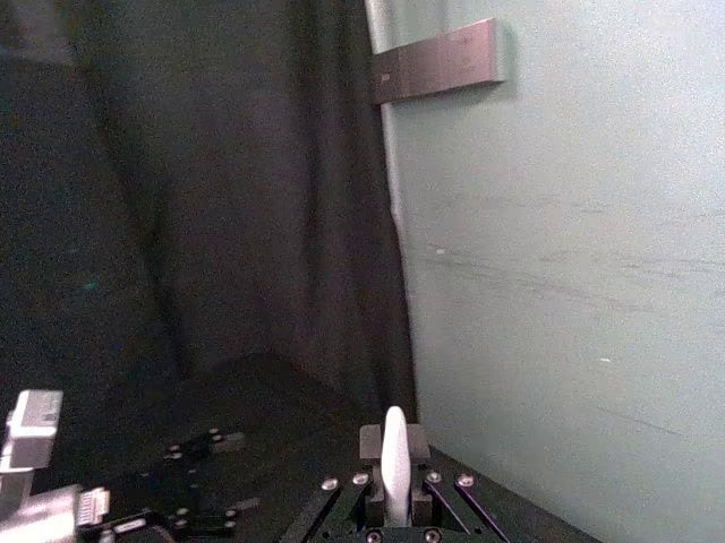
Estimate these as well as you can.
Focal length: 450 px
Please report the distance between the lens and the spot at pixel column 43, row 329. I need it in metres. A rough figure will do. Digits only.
0.71
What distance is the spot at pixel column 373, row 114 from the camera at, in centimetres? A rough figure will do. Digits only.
87
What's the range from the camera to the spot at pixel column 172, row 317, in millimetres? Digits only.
832
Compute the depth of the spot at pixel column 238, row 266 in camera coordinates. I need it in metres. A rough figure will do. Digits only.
0.88
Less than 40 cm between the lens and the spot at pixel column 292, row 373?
No
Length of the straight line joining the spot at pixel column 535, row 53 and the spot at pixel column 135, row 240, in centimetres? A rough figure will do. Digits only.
71
